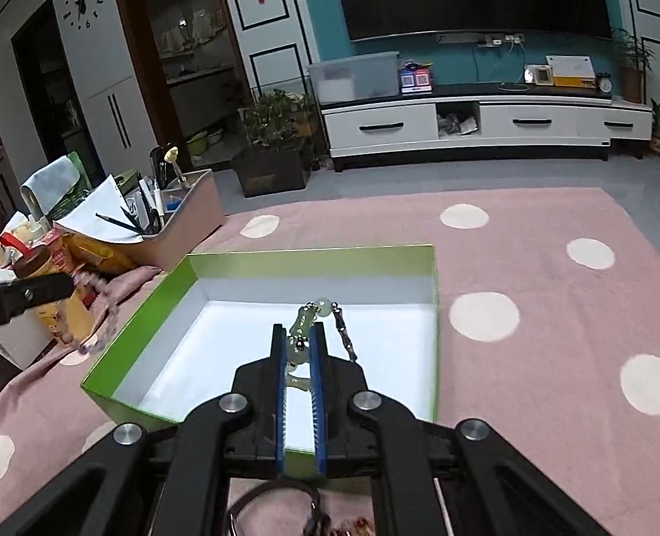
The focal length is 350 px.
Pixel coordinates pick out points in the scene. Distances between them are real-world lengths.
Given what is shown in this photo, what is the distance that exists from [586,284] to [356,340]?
0.887 feet

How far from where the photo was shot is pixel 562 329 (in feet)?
0.926

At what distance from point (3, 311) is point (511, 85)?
7.007 ft

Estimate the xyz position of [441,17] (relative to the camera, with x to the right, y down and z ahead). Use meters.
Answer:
(0.655, -1.364, 1.502)

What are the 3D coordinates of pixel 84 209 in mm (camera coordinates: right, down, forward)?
(-450, -102, 521)

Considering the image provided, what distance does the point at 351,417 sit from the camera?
0.077 meters

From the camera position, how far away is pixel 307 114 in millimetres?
1895

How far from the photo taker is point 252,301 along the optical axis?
0.403m

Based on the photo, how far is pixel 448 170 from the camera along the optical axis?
1.712 m

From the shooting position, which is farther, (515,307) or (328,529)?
(515,307)

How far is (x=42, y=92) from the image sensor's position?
2420 millimetres

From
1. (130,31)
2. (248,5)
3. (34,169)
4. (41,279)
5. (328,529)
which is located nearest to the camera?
(41,279)

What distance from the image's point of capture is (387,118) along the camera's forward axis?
5.515 ft

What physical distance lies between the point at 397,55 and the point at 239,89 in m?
2.658

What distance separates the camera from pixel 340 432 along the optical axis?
7.3 centimetres

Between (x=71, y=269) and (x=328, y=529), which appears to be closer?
(x=328, y=529)

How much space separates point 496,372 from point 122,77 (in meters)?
2.954

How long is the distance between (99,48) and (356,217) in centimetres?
285.1

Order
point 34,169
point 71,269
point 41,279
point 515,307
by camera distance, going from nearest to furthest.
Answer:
1. point 41,279
2. point 515,307
3. point 71,269
4. point 34,169

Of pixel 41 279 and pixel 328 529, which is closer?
pixel 41 279

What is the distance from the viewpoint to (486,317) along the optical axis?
32.3 centimetres

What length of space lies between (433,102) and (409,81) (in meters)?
0.188

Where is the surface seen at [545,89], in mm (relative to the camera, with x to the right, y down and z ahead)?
(1219, -945, 1465)
